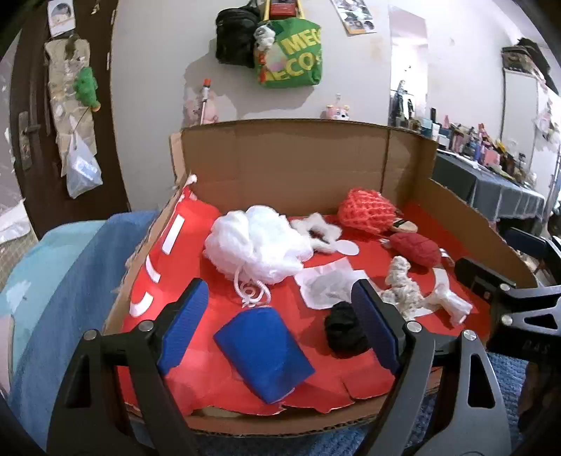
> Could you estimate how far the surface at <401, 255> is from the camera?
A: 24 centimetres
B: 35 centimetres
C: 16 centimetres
A
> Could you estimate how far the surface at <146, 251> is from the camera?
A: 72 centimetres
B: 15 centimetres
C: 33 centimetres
B
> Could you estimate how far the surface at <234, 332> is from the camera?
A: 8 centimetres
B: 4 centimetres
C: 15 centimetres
C
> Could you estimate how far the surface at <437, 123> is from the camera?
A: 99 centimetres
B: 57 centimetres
A
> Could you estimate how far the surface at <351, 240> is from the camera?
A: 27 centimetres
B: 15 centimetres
A
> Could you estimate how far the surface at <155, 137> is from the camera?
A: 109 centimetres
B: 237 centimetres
A
